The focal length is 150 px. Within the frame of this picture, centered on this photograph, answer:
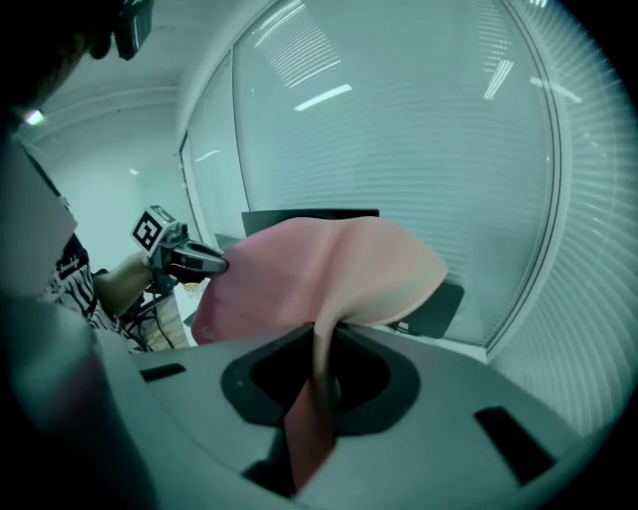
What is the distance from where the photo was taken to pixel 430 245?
0.381 m

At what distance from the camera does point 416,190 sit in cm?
35.0

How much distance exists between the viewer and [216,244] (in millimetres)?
1595

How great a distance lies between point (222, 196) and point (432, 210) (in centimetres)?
132.9

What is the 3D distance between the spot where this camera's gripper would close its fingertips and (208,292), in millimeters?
253

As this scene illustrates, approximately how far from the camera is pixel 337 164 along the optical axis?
1.474 ft

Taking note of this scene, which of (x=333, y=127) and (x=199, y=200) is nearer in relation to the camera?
(x=333, y=127)

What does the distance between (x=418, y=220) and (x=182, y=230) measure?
1.886 ft

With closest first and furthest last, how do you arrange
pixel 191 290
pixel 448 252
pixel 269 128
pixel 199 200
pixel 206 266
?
pixel 206 266
pixel 448 252
pixel 269 128
pixel 191 290
pixel 199 200

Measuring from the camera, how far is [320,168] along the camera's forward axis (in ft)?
1.608

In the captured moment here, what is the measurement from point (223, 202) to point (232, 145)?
485mm

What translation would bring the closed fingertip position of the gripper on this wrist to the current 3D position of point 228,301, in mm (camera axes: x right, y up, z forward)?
(-157, -32, 127)

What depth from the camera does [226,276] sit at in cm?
25.8

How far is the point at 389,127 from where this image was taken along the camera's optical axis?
314 mm

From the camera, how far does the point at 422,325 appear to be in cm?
43.7

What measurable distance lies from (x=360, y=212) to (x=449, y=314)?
422mm

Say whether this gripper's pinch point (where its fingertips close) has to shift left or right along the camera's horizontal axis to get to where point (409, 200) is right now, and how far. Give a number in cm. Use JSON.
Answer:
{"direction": "right", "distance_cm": 24.9}

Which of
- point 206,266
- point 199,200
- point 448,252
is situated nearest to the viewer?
point 206,266

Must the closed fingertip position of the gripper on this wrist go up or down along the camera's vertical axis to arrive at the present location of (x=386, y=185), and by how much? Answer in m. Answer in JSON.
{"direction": "up", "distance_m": 0.246}

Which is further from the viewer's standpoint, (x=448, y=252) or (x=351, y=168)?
(x=351, y=168)

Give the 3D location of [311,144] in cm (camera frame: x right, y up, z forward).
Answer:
(-3.7, 38.4, 46.7)

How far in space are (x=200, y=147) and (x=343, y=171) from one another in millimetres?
1563

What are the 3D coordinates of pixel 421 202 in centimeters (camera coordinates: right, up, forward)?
(26.9, 13.7, 35.5)

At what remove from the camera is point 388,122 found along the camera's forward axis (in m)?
0.309

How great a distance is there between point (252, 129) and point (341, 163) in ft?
1.795

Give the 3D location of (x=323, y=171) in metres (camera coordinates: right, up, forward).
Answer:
(0.005, 0.284, 0.489)

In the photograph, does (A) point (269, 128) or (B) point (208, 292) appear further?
(A) point (269, 128)
